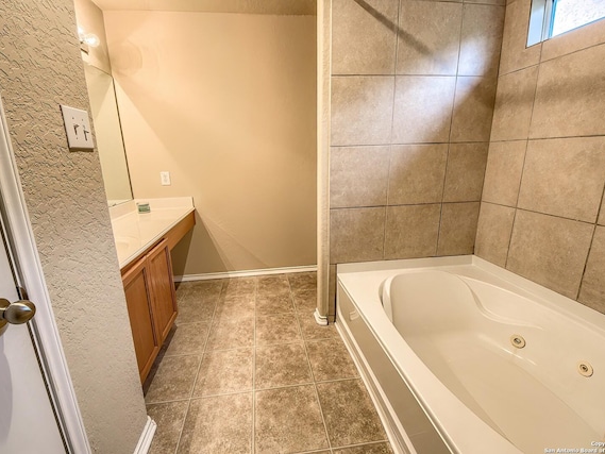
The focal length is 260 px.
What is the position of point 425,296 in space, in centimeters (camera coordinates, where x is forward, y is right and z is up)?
(173, 81, -45)

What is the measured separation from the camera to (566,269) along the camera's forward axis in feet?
4.47

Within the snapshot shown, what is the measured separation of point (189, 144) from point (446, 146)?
212 cm

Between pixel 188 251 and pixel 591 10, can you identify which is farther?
pixel 188 251

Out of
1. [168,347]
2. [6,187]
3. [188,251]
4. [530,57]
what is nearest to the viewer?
[6,187]

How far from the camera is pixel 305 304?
229 centimetres

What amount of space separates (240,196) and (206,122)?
738 millimetres

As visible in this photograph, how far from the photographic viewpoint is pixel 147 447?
115 centimetres

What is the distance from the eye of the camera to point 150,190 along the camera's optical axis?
246 cm

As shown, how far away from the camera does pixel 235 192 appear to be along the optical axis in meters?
2.58

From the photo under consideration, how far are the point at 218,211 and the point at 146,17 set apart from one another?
1705mm

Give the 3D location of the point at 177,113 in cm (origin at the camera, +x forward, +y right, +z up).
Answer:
(233, -114, 103)

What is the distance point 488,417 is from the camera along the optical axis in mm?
1182

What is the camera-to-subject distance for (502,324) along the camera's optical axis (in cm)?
155

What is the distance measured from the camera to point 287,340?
1.84 m

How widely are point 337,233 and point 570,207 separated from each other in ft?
3.90

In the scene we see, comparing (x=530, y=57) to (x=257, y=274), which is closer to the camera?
(x=530, y=57)

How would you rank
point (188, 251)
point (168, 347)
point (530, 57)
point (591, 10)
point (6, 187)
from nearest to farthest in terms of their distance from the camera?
1. point (6, 187)
2. point (591, 10)
3. point (530, 57)
4. point (168, 347)
5. point (188, 251)

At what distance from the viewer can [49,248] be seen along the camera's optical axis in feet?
2.20

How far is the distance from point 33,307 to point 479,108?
7.51 ft

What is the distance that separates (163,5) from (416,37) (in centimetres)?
197

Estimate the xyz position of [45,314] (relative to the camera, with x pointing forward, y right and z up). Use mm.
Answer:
(648, -659, -223)

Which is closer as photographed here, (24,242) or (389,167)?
(24,242)
